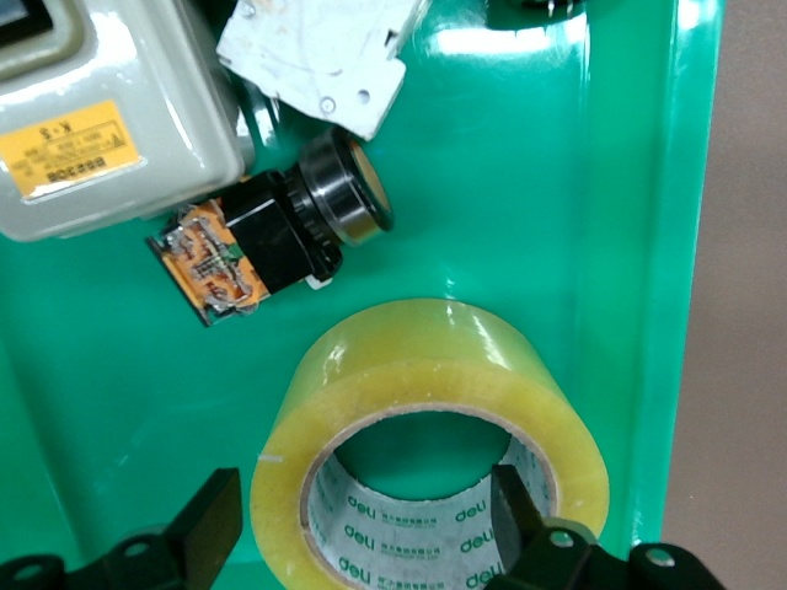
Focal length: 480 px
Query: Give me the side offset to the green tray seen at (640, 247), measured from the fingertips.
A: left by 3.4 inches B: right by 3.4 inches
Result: B
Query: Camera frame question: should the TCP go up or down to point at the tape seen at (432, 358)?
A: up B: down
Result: A
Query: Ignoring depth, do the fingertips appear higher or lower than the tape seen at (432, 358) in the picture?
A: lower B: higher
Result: A
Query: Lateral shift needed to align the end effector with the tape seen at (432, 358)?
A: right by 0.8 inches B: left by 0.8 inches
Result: A
